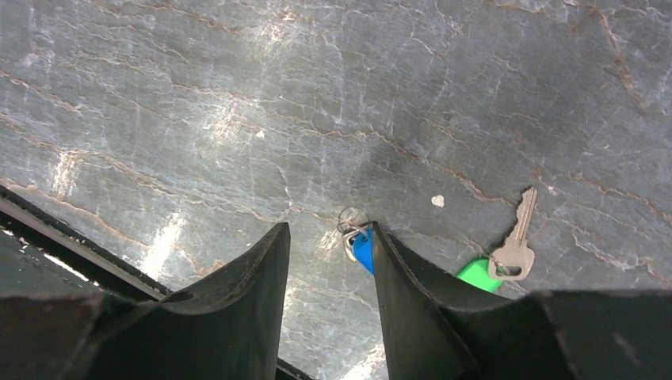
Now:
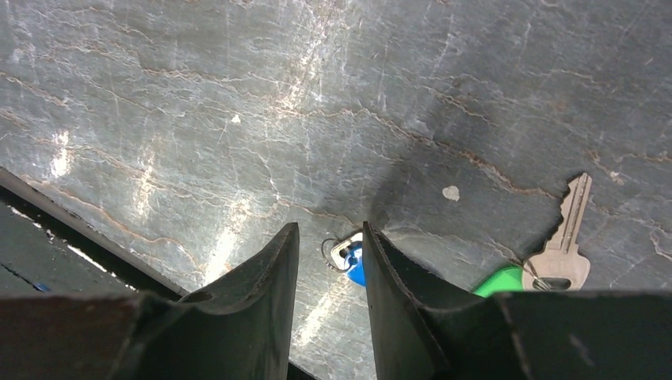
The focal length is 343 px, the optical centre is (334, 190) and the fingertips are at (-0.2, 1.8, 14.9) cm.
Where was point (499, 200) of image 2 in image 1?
[473, 207]
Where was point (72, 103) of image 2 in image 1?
[86, 109]
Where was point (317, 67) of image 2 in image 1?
[340, 97]
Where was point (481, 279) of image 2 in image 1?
[456, 270]
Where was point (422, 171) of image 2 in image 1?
[417, 183]
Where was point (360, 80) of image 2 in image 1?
[374, 109]
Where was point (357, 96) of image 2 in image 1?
[370, 121]
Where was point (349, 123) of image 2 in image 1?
[361, 142]
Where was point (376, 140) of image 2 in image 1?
[382, 157]
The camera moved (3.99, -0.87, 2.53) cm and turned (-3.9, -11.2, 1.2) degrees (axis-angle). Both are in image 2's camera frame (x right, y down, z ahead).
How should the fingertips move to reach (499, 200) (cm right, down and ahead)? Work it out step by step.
Match in image 1: (473, 207)
Lens distortion: small
Corrected for the turn = (473, 207) rotated by (3.9, 11.2, -1.2) degrees = (559, 180)
Parallax in x = 559 - 499 = 60 px
Pixels from centre = 559 - 334 = 225 px
Depth = (focal length · move right - pixels from centre · move ahead) / parallax = (343 · 3.99 - 225 · 2.53) / 60 = (1368.57 - 569.25) / 60 = 799.32 / 60 = 13.3 cm
Right of the camera = (x - centre x) · depth / focal length = (499 - 334) · 13.3 / 343 = 6.4 cm
Down from the camera = (y - centre y) · depth / focal length = (200 - 190) · 13.3 / 343 = 0.4 cm
From the fingertips = (right, down, depth) - fingertips = (6.4, 0.4, 13.3) - (-0.2, 1.8, 14.9) = (6.6, -1.4, -1.6) cm
Is that point where the fingertips would close? no
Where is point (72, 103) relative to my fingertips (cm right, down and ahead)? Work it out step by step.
Match in image 1: (86, 109)
Lens distortion: small
Corrected for the turn = (86, 109) rotated by (3.9, 11.2, -1.2) degrees = (172, 98)
Parallax in x = 172 - 72 = 100 px
Pixels from centre = 172 - 334 = -162 px
Depth = (focal length · move right - pixels from centre · move ahead) / parallax = (343 · 3.99 - (-162) · 2.53) / 100 = (1368.57 - (-409.86)) / 100 = 1778.43 / 100 = 17.8 cm
Right of the camera ≈ -13.8 cm
Down from the camera ≈ -4.6 cm
From the fingertips = (right, down, depth) - fingertips = (-13.8, -4.6, 17.8) - (-0.2, 1.8, 14.9) = (-13.6, -6.4, 2.9) cm
Is that point where the fingertips would close? no
